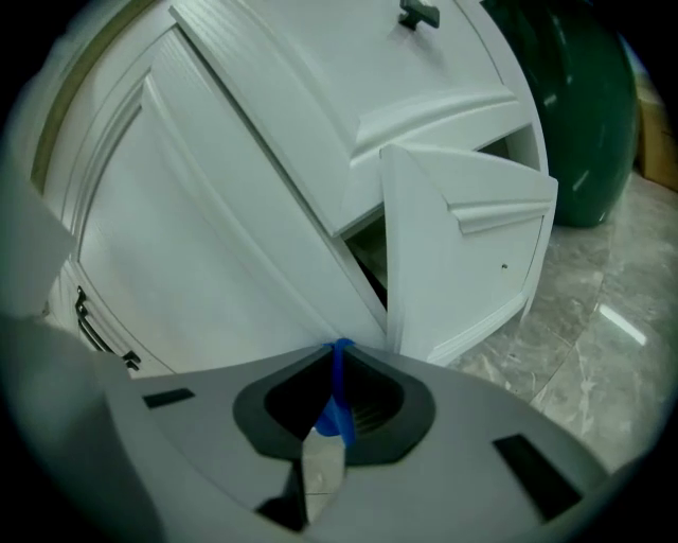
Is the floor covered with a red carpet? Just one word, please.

No

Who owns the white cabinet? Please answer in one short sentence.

I can't tell from the photo who owns the cabinet.

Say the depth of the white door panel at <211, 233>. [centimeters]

about 10 centimeters

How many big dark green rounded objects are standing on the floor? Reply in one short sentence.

There is one big dark green rounded object.

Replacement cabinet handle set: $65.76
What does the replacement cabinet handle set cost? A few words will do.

It costs $65.76

